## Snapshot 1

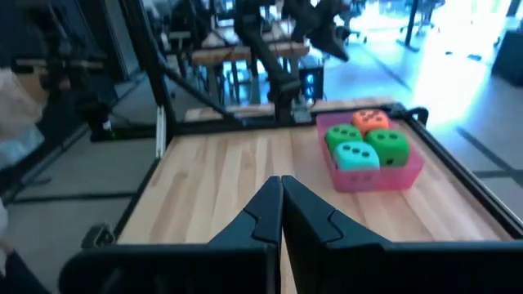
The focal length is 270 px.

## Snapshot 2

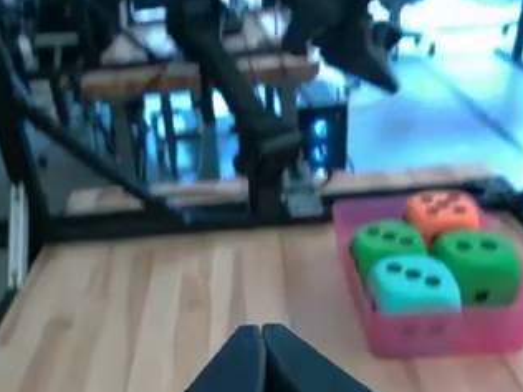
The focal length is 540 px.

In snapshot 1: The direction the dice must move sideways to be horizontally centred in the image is left.
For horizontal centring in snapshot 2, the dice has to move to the left.
